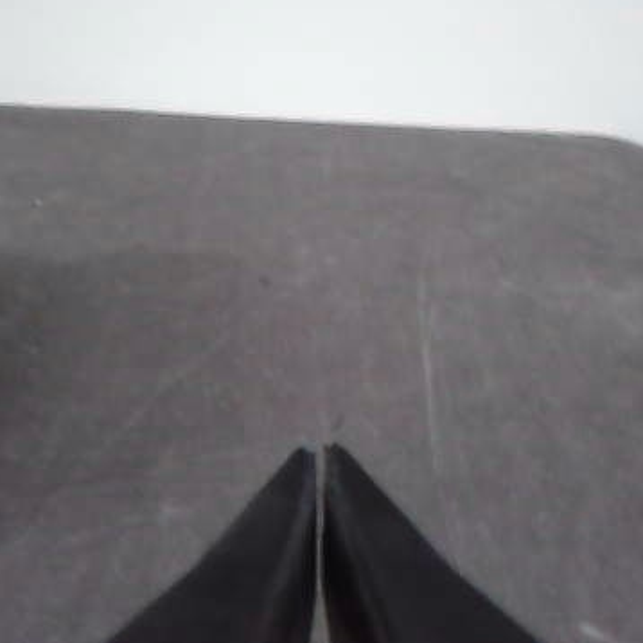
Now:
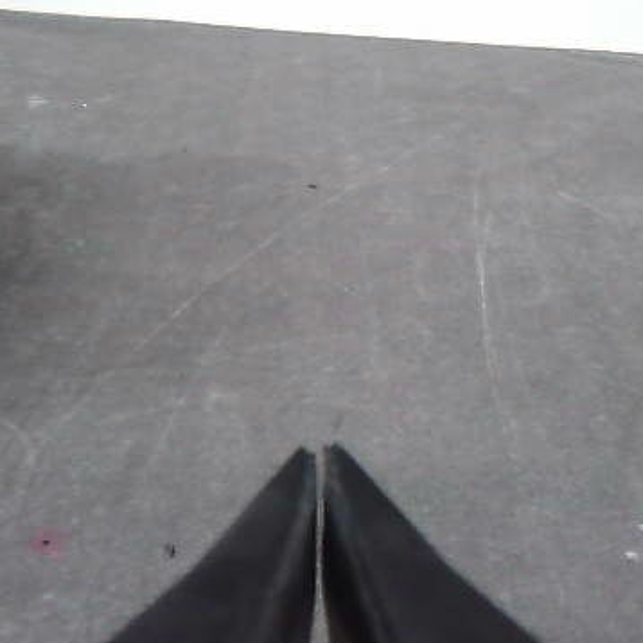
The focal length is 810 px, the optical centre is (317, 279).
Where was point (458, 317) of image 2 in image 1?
[405, 414]
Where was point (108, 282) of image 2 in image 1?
[62, 392]
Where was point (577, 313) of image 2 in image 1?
[518, 406]
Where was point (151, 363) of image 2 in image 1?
[105, 478]
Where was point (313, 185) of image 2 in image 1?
[264, 280]
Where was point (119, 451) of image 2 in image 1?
[73, 575]
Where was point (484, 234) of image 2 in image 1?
[429, 326]
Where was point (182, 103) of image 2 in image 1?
[135, 197]
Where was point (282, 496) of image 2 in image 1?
on the gripper
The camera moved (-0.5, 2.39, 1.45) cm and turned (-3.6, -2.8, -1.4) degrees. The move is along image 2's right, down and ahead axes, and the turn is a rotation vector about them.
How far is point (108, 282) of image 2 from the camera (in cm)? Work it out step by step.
Match in image 1: (62, 392)
Lens distortion: small
With the camera's turn undone = (62, 392) rotated by (3.6, 2.8, 1.4) degrees = (104, 334)
Parallax in y = 334 − 282 = 52 px
Pixels from centre = 334 − 279 = 55 px
Depth = (focal length × move down − pixels from centre × move ahead) ÷ parallax = (810 × 2.39 − 55 × 1.45) ÷ 52 = (1935.9 − 79.75) ÷ 52 = 1856.15 ÷ 52 = 35.7 cm
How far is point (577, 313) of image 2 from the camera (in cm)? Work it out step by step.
Match in image 1: (518, 406)
Lens distortion: small
With the camera's turn undone = (518, 406) rotated by (3.6, 2.8, 1.4) degrees = (556, 361)
Parallax in y = 361 − 313 = 48 px
Pixels from centre = 361 − 279 = 82 px
Depth = (focal length × move down − pixels from centre × move ahead) ÷ parallax = (810 × 2.39 − 82 × 1.45) ÷ 48 = (1935.9 − 118.9) ÷ 48 = 1817 ÷ 48 = 37.9 cm
